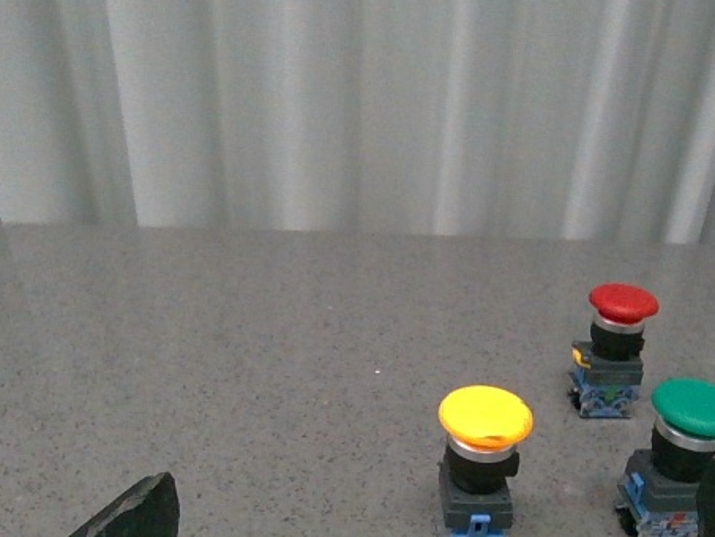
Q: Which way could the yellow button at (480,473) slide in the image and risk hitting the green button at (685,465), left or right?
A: Right
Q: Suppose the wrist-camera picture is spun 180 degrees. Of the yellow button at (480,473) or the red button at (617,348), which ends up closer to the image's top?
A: The yellow button
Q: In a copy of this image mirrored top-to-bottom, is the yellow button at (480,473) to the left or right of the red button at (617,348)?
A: Left
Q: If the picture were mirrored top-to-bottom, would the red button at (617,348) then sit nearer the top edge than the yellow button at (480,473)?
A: No
